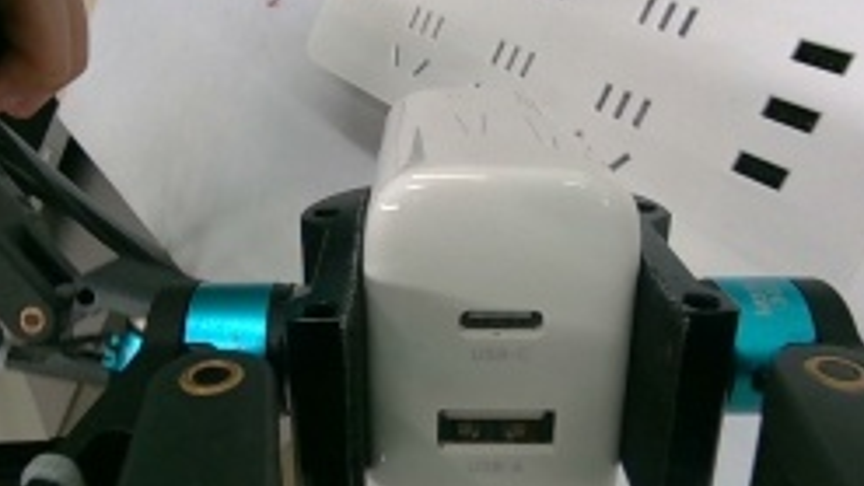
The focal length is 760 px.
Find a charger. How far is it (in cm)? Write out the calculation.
Pixel: (498, 347)
Endpoints: (369, 319), (626, 347)
Span in the image = sqrt((626 - 369)^2 + (347 - 319)^2) = 259 px
Actual span: about 2.9 cm
Distance from the camera = focal length * actual span / span in the image = 760 * 2.9 / 259 = 8.5 cm
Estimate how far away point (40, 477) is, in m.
0.063
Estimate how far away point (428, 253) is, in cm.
8.3
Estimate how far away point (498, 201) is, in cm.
8.1
